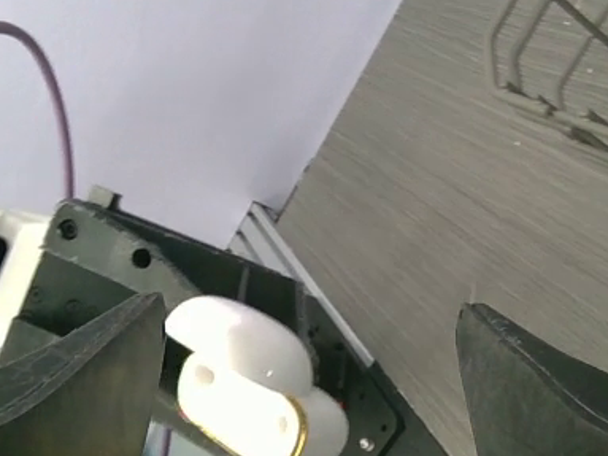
Prompt: Give the depth of the spot at (602, 88) relative to the camera.
a) 811 millimeters b) 435 millimeters c) 233 millimeters d) 125 millimeters
Response: b)

Prompt: Compare the depth of the spot at (207, 272) and the spot at (432, 431); which is closer to the camera?
a) the spot at (207, 272) b) the spot at (432, 431)
Response: a)

Prompt: depth from camera for the spot at (224, 62)
a) 1669 millimeters b) 718 millimeters c) 1095 millimeters
Response: b)

